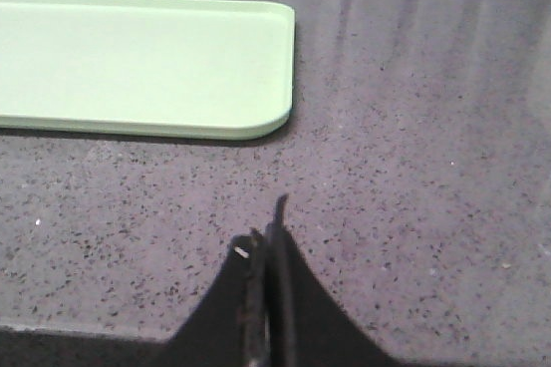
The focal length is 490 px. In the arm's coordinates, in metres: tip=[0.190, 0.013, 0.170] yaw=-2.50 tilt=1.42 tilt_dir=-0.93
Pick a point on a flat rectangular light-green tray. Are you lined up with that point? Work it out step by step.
Flat rectangular light-green tray: pixel (109, 59)
Spot straight below the gripper: below the picture
Offset right in the picture ≈ -0.120 m
Offset up in the picture ≈ 0.288 m
Picture right, in the arm's axes = (cos(yaw), sin(yaw)) = (cos(-2.50), sin(-2.50)) = (-0.801, -0.598)
Picture up, in the arm's axes = (-sin(yaw), cos(yaw)) = (0.598, -0.801)
Move = offset right × picture right + offset up × picture up = -0.120 × (-0.801, -0.598) + 0.288 × (0.598, -0.801) = (0.268, -0.159) m
New position = tip + move = (0.190, 0.013) + (0.268, -0.159) = (0.458, -0.146) m
Length of the move = √(0.268² + (-0.159)²) = 0.312 m
Lined up (within 0.02 m)? 0.312 ≥ 0.02, so no
